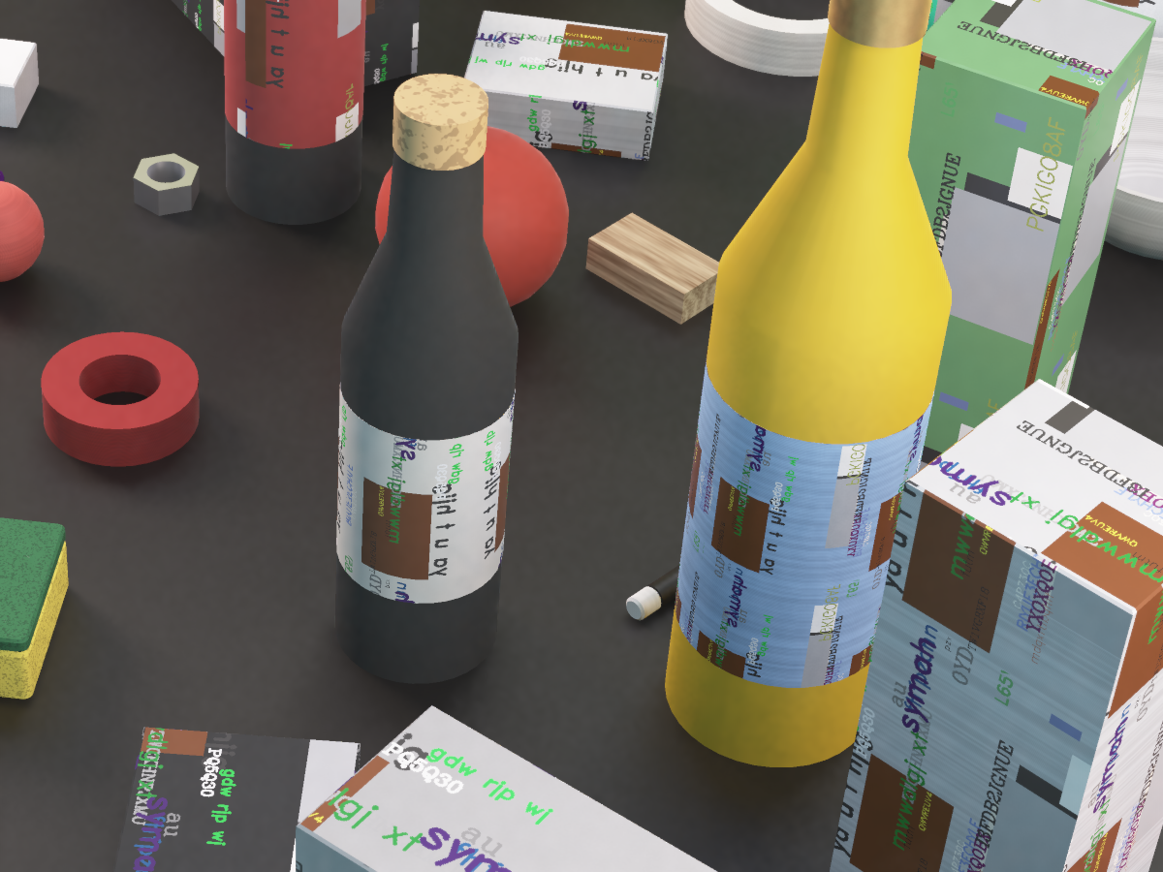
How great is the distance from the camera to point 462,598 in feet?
3.234

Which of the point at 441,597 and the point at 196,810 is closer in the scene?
the point at 196,810

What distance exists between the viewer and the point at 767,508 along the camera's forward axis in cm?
91.4

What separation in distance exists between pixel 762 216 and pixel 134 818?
0.283m

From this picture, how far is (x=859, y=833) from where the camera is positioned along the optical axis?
868 mm

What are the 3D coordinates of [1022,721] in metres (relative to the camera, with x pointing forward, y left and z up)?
(0.794, -0.126, -0.082)

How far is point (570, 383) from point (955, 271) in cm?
18.1

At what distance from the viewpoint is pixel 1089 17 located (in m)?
1.028

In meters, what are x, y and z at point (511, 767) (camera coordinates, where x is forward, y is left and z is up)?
(0.760, 0.019, -0.091)

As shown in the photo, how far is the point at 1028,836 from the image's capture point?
0.815 metres

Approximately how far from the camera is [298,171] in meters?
1.201

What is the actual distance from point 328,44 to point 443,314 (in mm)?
290

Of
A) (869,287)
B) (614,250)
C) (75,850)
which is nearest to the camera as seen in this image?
(869,287)

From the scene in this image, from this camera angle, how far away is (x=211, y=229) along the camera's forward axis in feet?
3.975

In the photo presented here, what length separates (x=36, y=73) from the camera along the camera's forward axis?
4.202 ft

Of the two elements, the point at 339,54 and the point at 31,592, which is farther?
the point at 339,54

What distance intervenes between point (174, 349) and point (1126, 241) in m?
0.417
